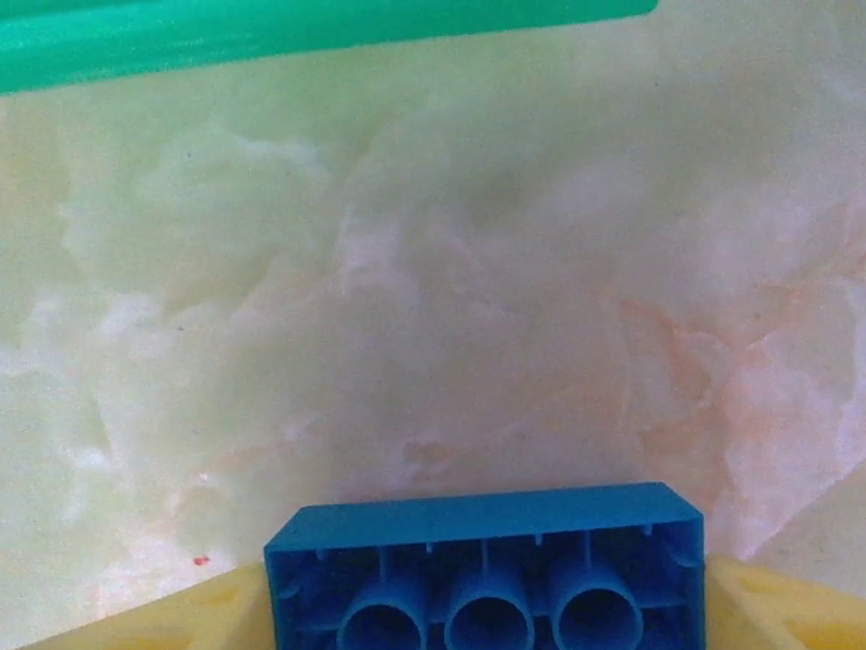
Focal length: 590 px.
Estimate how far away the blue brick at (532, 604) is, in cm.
8.8
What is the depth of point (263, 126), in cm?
10.5
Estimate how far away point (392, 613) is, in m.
0.091
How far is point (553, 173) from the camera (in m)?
0.105
